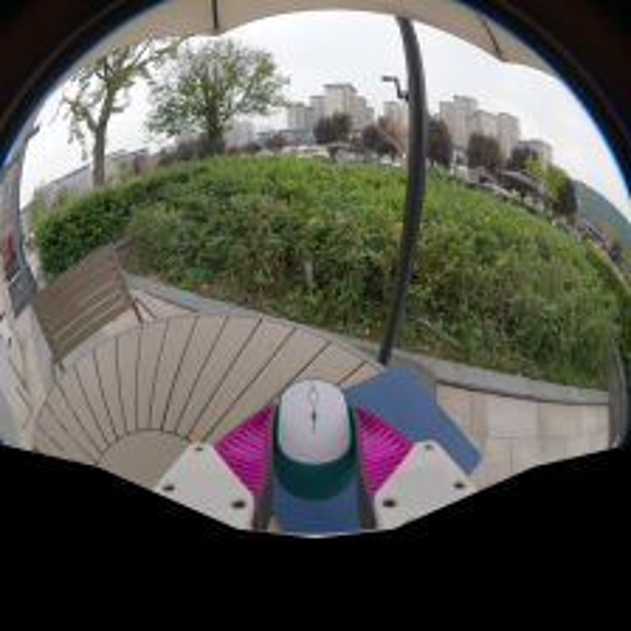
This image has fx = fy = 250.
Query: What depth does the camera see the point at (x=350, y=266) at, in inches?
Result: about 56.0 in
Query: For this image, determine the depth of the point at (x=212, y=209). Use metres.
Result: about 1.956 m
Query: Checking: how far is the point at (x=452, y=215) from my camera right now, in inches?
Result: about 52.9 in
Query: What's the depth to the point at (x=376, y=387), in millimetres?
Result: about 336 mm
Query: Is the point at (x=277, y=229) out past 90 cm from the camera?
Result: yes
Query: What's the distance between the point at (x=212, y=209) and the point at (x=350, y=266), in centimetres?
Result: about 142.5 cm
